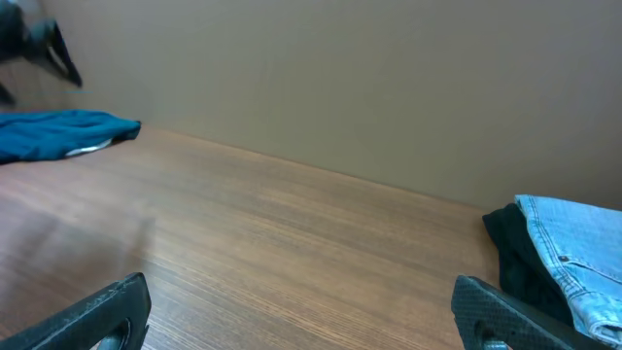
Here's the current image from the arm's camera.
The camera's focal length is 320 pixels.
left or right of the gripper, the jeans at (575, 255)?
Answer:
right
Going 13 cm along the direction the fingers point: short of the jeans at (575, 255) still? Reply YES or NO.
Answer:
YES
